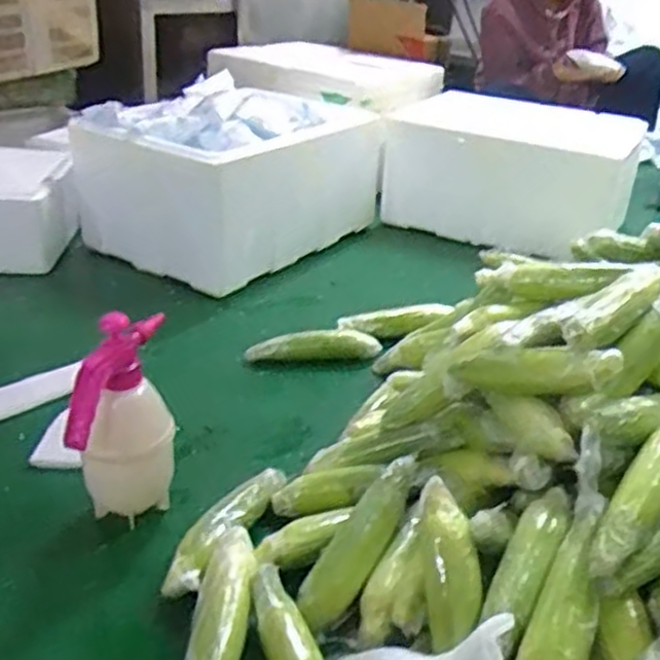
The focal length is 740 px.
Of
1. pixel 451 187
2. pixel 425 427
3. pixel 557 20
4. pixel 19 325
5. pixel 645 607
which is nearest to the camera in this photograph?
pixel 645 607

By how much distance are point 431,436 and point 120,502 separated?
405mm

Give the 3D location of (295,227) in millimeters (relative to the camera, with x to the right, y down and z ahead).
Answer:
(-85, -255, 1842)

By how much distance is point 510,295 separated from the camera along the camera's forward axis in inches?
41.88

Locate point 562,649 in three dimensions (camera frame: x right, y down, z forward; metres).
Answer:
(0.204, 0.280, 0.648)

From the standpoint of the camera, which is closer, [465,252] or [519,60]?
[465,252]

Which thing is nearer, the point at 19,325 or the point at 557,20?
the point at 19,325

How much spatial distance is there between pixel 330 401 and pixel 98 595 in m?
0.433

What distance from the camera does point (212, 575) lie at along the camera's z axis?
83.0 centimetres

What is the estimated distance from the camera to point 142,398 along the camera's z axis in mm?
900

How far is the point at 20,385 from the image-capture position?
3.982ft

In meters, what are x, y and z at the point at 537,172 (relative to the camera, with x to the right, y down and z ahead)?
(0.512, -0.390, 1.791)

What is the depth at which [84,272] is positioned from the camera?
1.646 metres

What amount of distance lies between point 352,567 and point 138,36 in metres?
1.686

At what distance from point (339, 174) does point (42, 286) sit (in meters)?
0.708

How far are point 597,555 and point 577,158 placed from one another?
4.247 feet

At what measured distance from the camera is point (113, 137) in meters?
1.580

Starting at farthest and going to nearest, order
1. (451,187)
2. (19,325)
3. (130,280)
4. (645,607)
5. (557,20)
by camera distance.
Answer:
(557,20) > (451,187) > (130,280) > (19,325) > (645,607)

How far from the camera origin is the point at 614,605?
2.312ft

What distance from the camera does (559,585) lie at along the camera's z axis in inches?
27.47

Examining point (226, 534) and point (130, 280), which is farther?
point (130, 280)

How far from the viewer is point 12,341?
4.700 feet

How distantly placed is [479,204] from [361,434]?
1024mm
